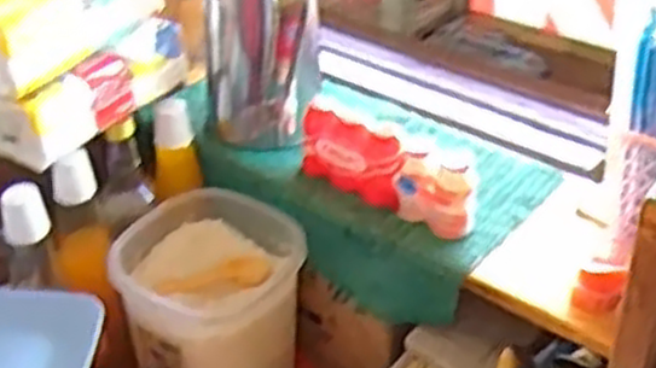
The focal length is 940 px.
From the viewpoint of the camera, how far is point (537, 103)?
2.298 metres

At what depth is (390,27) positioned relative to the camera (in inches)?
113.80

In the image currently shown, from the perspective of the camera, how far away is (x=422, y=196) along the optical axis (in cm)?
84.7

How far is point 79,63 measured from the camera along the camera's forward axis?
0.849 metres

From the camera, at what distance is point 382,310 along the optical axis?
35.65 inches

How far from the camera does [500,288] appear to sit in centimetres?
82.5

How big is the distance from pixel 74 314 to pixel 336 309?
0.290m

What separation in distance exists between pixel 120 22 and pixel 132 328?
11.65 inches

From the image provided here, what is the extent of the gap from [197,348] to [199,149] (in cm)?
22.2

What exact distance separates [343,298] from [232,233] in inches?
5.33

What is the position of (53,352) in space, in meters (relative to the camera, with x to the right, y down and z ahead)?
(-0.233, 0.142, 0.804)

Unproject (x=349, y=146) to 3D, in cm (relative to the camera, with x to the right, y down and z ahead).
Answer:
(2.0, -3.6, 89.0)

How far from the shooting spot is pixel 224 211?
0.987 m

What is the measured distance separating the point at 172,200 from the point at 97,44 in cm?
19.3

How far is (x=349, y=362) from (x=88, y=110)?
1.209 ft

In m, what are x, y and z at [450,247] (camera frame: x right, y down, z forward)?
(0.110, 0.057, 0.858)

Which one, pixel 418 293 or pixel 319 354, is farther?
pixel 319 354

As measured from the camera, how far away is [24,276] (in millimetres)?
912

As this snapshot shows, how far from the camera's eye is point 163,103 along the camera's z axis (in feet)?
3.205
